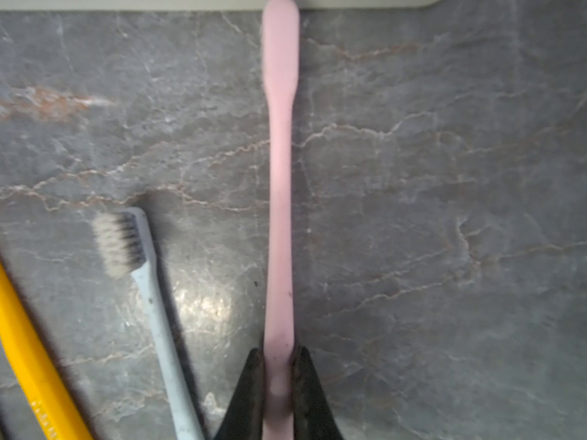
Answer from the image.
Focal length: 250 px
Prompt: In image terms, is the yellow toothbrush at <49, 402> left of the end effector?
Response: yes

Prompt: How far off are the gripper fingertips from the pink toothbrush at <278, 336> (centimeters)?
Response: 1.6

